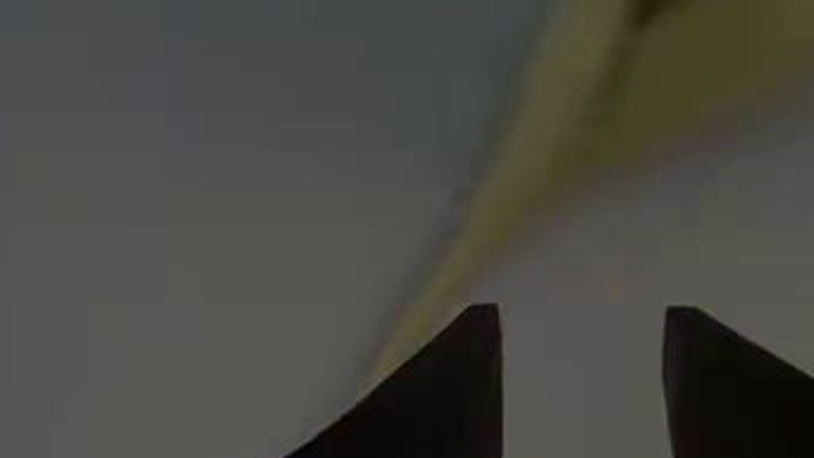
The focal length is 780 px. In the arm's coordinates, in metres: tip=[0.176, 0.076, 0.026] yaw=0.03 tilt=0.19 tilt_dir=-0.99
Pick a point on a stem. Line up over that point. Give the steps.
Stem: pixel (557, 127)
Where the gripper would land: (553, 201)
Error right in the picture ≈ 0.000 m
Error up in the picture ≈ 0.015 m
Picture right, in the arm's axes = (cos(yaw), sin(yaw)) = (cos(0.03), sin(0.03)) = (1.000, 0.030)
Picture up, in the arm's axes = (-sin(yaw), cos(yaw)) = (-0.030, 1.000)
Move = error right · picture right + error up · picture up = 0.000 · (1.000, 0.030) + 0.015 · (-0.030, 1.000) = (0.000, 0.015) m
New position = tip + move = (0.176, 0.076) + (0.000, 0.015) = (0.176, 0.091) m
Length of the move = √(0.000² + 0.015²) = 0.015 m
Lined up before the move (within 0.02 m)? 0.015 < 0.02, so yes
